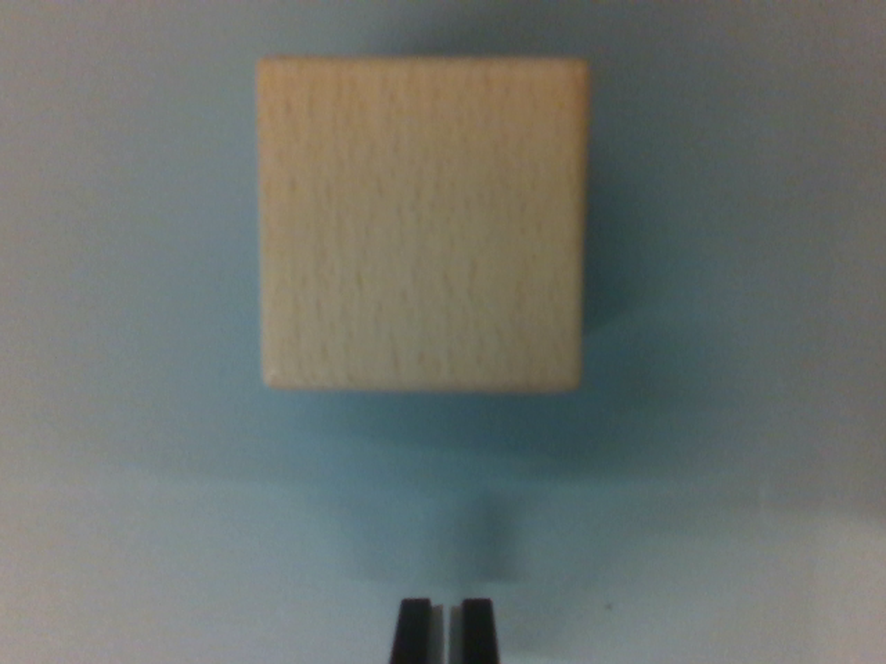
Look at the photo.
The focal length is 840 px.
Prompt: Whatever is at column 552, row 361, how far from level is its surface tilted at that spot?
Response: 5°.

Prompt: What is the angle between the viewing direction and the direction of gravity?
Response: 5°.

